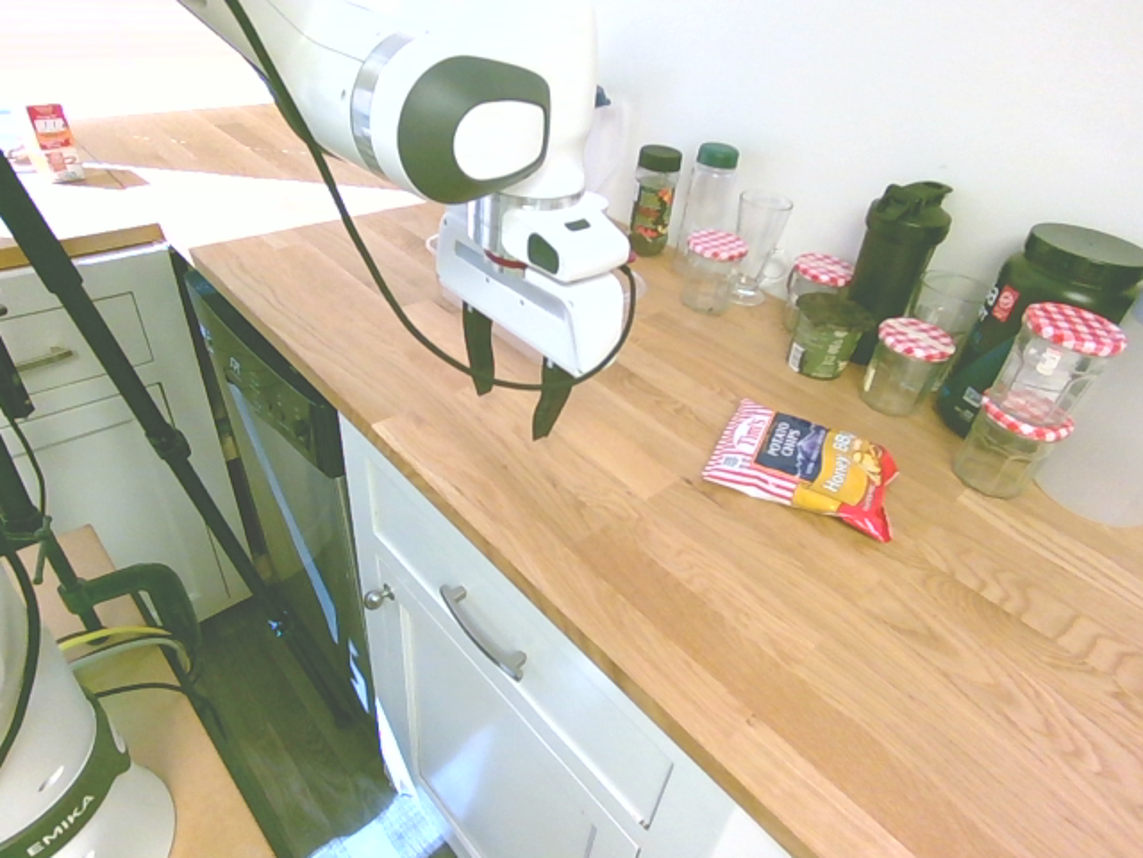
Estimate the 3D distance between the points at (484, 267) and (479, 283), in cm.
1.6
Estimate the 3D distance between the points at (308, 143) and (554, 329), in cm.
21.7
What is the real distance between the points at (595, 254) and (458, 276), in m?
0.166
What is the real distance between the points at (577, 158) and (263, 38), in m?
0.209
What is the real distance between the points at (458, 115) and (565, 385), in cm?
25.3
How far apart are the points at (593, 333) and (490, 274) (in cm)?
11.8
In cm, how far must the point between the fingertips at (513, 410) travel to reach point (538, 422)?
5.1
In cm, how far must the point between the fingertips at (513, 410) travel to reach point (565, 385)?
8.2
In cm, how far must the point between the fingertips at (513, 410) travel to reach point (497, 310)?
10.8
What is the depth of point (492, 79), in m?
0.394
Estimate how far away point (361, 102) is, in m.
0.408
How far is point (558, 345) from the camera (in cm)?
54.1
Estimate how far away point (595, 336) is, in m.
0.517
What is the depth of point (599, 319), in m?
0.512
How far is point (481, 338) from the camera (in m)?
0.634
